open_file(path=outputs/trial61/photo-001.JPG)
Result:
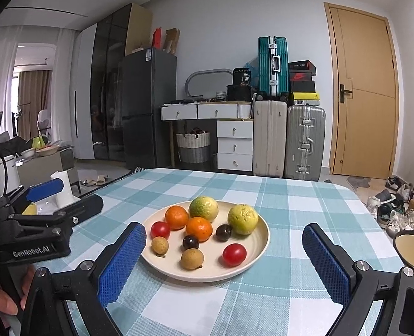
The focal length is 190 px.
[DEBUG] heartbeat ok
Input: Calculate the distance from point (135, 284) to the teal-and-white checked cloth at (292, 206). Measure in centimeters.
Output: 35.3
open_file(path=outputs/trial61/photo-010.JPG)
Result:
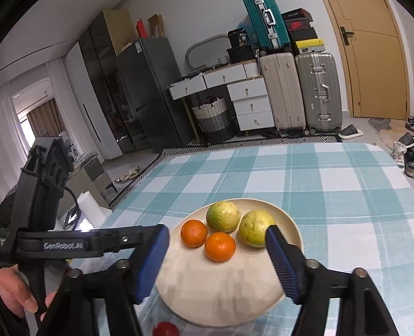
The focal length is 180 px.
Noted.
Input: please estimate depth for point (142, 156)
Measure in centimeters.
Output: 284.0
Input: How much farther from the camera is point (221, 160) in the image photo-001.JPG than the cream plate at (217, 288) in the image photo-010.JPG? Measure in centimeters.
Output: 197.9
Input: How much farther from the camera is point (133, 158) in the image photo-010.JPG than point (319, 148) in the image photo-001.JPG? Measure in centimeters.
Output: 123.4
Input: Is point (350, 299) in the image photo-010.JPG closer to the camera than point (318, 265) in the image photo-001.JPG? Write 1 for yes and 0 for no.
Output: 1
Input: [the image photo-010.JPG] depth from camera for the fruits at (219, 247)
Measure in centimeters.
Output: 21.4
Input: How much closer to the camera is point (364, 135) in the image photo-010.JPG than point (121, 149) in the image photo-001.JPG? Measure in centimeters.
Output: 152.3
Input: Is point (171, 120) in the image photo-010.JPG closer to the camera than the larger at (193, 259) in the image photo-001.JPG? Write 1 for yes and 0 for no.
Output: 0
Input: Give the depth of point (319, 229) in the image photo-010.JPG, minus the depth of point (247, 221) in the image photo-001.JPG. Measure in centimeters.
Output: -6.8
